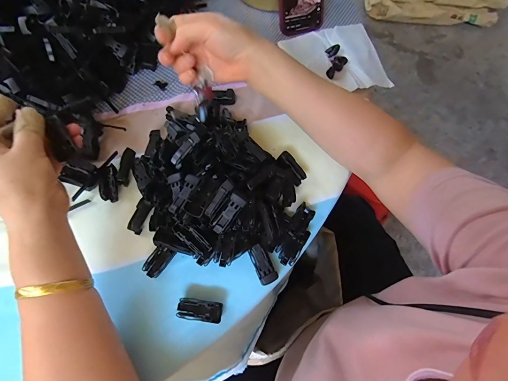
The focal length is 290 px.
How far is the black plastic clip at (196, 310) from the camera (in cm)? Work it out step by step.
Edge pixels: (177, 307), (222, 314)
True size ~ 4.8 cm
Size in the image = sqrt((222 - 177)**2 + (314 - 307)**2) = 46 px
Depth = focal length * true size / size in the image = 290 * 4.8 / 46 = 30.3 cm
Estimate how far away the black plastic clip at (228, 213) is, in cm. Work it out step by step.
Edge pixels: (240, 196), (216, 232)
True size ~ 4.5 cm
Size in the image = sqrt((240 - 216)**2 + (232 - 196)**2) = 43 px
Depth = focal length * true size / size in the image = 290 * 4.5 / 43 = 30.3 cm
